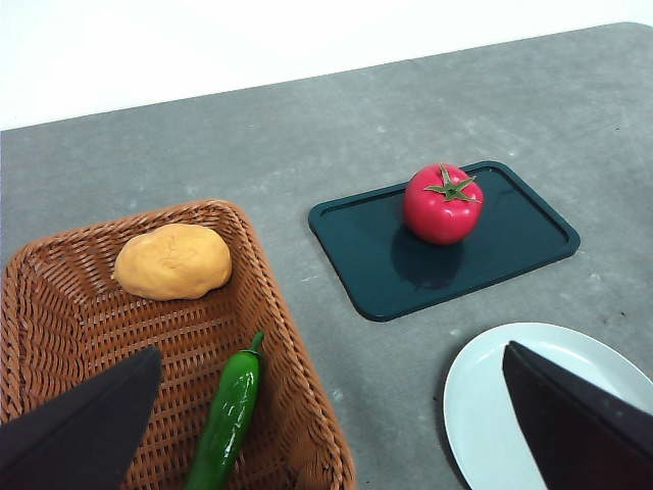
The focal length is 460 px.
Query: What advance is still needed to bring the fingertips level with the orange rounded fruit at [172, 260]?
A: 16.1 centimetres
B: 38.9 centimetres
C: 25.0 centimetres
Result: C: 25.0 centimetres
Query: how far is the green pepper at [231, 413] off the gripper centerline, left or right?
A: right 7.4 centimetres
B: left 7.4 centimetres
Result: B: left 7.4 centimetres
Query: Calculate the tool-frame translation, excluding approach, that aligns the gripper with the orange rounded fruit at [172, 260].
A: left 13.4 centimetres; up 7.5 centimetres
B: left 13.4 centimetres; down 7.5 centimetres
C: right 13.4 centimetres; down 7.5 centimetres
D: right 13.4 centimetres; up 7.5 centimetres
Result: B: left 13.4 centimetres; down 7.5 centimetres
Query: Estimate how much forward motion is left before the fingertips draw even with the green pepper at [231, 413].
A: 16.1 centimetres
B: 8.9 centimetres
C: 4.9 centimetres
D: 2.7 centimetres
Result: A: 16.1 centimetres
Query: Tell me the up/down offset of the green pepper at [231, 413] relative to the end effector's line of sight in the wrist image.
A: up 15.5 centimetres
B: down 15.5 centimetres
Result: B: down 15.5 centimetres
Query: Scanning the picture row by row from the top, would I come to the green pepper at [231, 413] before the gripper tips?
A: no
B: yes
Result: A: no
